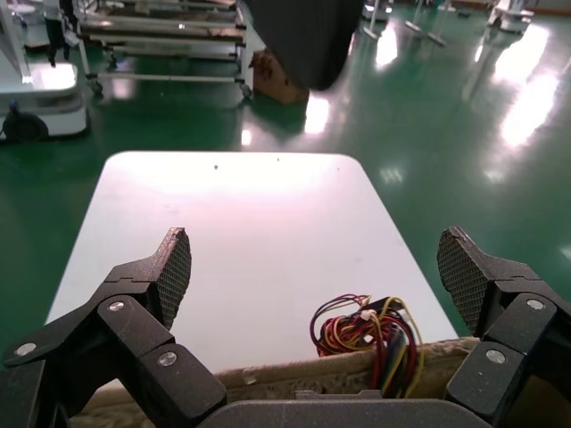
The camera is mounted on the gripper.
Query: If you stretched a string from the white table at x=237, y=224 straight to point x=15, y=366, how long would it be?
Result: Roughly 0.629 meters in a straight line.
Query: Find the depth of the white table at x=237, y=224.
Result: 0.709 meters, roughly.
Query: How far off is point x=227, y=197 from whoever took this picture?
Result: I'd say 0.769 meters.
